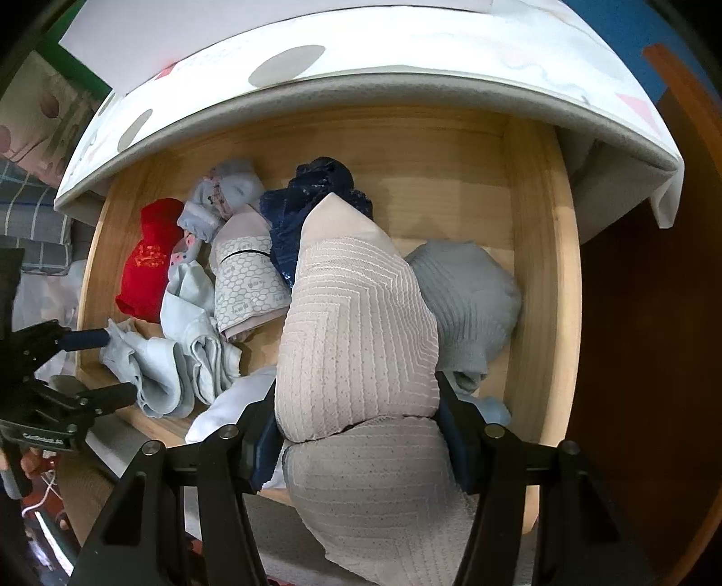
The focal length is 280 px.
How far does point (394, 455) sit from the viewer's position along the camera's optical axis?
0.227 feet

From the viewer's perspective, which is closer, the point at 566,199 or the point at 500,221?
the point at 566,199

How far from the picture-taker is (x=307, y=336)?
0.09 metres

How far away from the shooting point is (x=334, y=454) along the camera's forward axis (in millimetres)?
70

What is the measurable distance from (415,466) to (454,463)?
1.3 centimetres

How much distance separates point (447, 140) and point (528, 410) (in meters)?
0.20

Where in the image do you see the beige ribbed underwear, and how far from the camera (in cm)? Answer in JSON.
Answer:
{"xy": [357, 343], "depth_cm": 8.4}

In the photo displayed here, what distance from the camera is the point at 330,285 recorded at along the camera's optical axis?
9.5cm

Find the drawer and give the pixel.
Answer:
(542, 280)

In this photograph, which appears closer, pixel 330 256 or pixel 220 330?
pixel 330 256

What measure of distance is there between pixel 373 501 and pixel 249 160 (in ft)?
0.85

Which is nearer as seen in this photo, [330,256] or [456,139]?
[330,256]

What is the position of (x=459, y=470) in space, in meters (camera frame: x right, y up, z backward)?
(0.030, -0.048, -0.066)

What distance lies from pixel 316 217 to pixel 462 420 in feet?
0.33

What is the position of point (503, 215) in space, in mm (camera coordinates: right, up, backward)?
(104, 65, -170)

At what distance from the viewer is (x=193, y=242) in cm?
19.3

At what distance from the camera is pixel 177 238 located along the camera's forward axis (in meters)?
0.21

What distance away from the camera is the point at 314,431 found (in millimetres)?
74

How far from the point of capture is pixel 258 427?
0.07 meters
